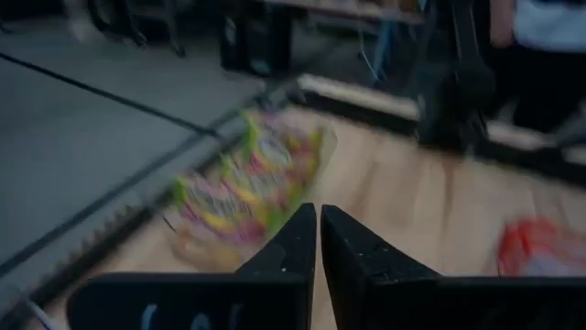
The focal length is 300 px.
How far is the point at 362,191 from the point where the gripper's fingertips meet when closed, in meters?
0.429

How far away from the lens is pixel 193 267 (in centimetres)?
38.1

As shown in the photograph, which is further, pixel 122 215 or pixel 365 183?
pixel 365 183

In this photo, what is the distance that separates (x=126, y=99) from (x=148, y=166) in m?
1.104

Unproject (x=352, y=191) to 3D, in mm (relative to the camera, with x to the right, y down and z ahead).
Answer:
(102, 41, 522)

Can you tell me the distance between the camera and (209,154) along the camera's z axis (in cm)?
55.4

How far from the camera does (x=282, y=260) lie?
0.063 meters

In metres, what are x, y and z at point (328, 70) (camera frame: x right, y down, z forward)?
(0.373, -1.098, 3.327)

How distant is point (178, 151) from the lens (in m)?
2.116

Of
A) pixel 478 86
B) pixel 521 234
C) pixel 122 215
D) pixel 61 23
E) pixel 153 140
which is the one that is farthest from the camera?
pixel 61 23

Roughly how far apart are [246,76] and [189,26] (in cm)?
147.1

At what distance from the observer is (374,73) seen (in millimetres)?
3189

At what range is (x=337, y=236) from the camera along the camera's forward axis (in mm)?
80

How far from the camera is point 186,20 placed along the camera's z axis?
384.0cm

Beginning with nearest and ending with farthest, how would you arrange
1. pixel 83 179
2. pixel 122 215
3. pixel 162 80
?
pixel 122 215
pixel 83 179
pixel 162 80

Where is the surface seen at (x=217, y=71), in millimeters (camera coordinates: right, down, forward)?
(-885, -1104, 3373)

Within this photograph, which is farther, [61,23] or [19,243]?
[61,23]

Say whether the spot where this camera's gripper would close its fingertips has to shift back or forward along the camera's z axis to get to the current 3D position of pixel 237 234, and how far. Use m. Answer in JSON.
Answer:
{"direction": "forward", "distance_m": 0.233}

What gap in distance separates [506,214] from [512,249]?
0.232 metres

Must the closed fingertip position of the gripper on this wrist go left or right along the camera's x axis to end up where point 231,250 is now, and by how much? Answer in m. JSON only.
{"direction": "left", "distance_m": 0.085}

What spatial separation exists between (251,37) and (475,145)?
9.350 feet

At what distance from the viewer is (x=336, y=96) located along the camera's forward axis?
2.674 feet

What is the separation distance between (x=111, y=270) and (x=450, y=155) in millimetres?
639

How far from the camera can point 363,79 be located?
315.5 centimetres

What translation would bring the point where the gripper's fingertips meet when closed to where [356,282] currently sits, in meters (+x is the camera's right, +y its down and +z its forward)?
(0.004, 0.007, -0.043)

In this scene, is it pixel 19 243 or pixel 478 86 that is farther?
pixel 19 243

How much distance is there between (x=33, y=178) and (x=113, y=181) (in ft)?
1.583
